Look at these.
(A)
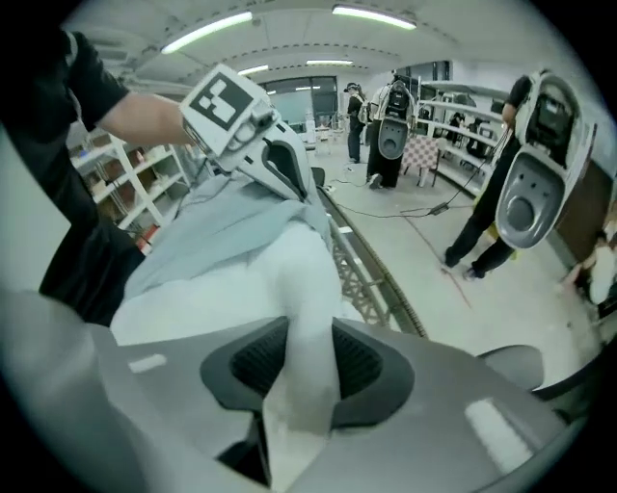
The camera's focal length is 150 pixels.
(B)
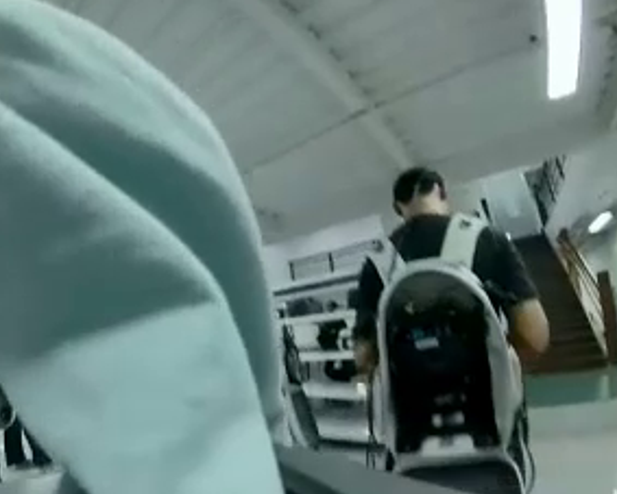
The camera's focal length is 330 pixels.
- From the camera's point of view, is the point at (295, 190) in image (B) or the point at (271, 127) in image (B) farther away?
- the point at (295, 190) in image (B)
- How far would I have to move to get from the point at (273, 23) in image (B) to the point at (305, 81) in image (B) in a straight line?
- 71 centimetres
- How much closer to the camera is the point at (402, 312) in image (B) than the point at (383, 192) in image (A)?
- 105 centimetres
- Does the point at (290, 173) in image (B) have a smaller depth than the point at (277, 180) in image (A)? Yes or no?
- no
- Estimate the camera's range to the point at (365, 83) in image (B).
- 231 centimetres
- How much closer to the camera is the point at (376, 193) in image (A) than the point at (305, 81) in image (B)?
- 38 centimetres
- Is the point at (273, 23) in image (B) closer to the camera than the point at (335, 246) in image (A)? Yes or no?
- no
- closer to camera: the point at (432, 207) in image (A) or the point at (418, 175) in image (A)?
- the point at (432, 207) in image (A)
